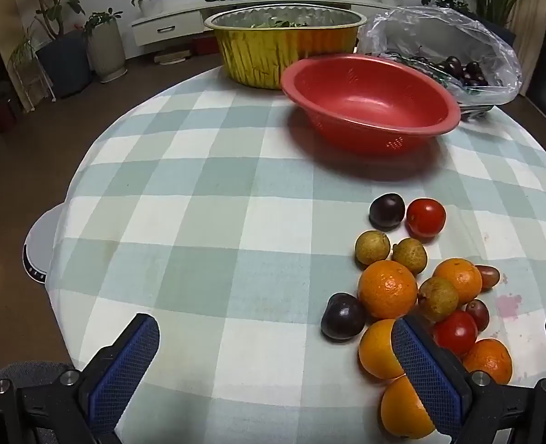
**Question:** What is the distance between the camera and the spot at pixel x=120, y=181?
**Answer:** Roughly 0.270 metres.

**Question:** distance camera the spot at pixel x=135, y=308
**Answer:** Roughly 0.183 metres.

**Question:** i need the depth for the spot at pixel x=197, y=164
**Answer:** Roughly 0.276 metres.

**Question:** Quick one: depth of the spot at pixel x=375, y=8?
**Answer:** Roughly 1.374 metres.

**Question:** The spot at pixel x=405, y=79 — depth?
**Answer:** Roughly 0.304 metres.

**Question:** Say the depth of the spot at pixel x=295, y=430.
**Answer:** Roughly 0.131 metres.

**Question:** what is distance of the spot at pixel x=359, y=258 to the camera
**Answer:** Roughly 0.189 metres.

